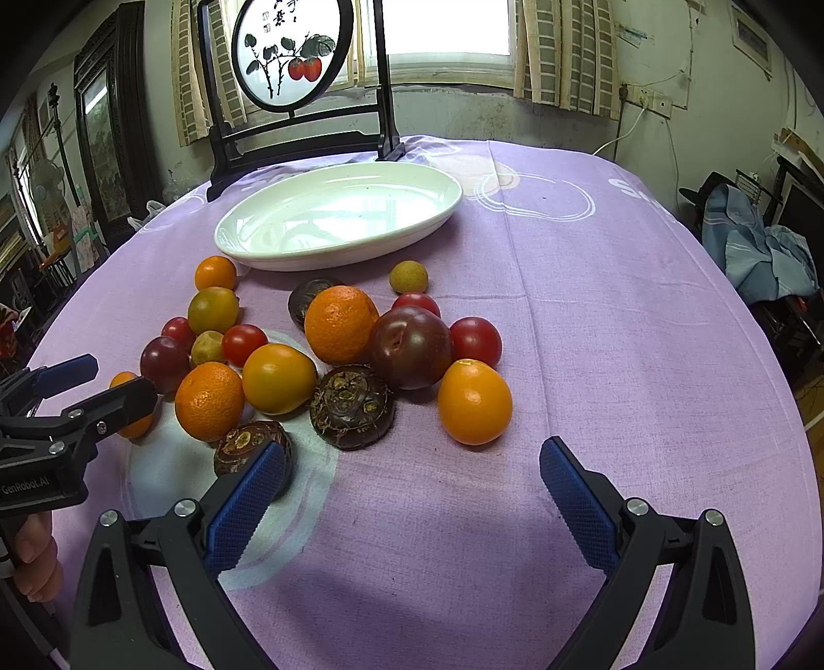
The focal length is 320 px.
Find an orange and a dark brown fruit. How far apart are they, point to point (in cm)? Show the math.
Orange: at (473, 396), depth ≈ 12.9 cm
Dark brown fruit: at (353, 403), depth ≈ 14.2 cm
Difference in the image plane ≈ 5.3 cm
Depth difference = 14.2 - 12.9 = 1.3 cm
Distance = √(difference in the image plane² + depth difference²) = √(5.3² + 1.3²) = 5.5 cm
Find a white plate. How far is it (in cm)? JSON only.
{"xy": [353, 213], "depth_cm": 31.1}
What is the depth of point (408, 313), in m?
0.146
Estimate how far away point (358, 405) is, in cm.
14.2
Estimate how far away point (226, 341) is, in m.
0.171
